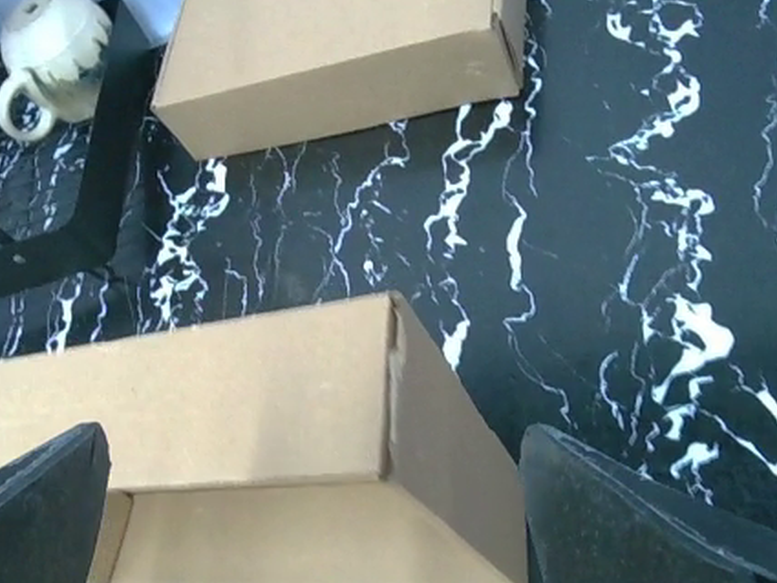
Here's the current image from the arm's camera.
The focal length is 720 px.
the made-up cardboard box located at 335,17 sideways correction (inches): right by 0.5
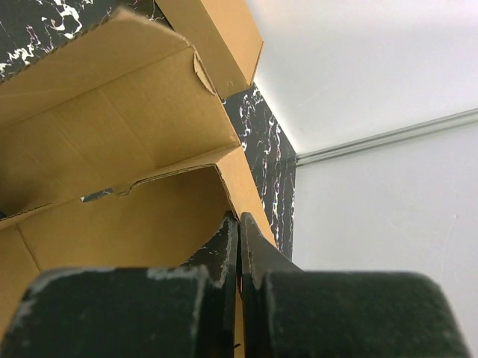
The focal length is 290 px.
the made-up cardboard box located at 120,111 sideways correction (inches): left by 2.6
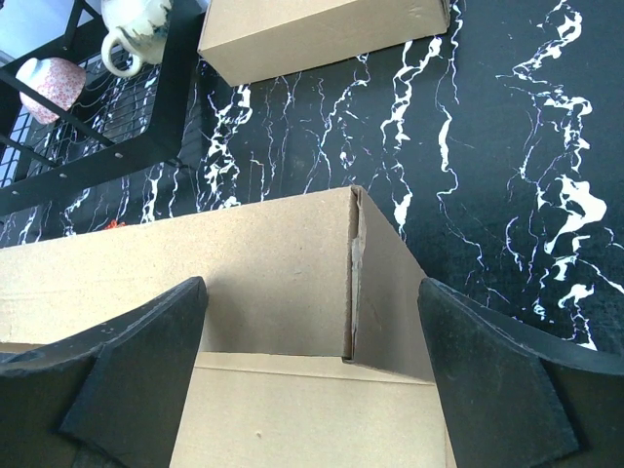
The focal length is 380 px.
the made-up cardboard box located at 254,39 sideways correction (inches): left by 2.4
